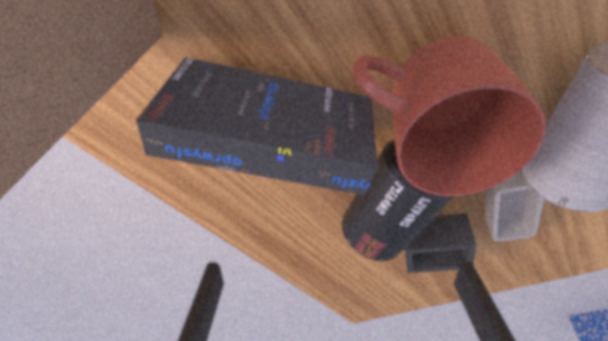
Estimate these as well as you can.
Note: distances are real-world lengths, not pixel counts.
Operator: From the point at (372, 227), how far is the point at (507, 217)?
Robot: 0.184 meters
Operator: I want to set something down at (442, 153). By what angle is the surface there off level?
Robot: 87 degrees
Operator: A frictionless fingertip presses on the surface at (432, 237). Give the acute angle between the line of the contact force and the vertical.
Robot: 90 degrees
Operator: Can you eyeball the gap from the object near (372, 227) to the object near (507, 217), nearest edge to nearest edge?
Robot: 0.052 meters
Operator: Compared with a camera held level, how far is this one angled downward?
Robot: 47 degrees
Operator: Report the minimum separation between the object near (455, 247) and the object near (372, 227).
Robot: 0.011 meters
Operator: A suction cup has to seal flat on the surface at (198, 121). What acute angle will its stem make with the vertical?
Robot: 90 degrees
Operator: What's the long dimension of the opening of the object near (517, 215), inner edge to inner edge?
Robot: 0.078 meters
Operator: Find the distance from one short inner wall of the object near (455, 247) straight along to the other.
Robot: 0.062 meters
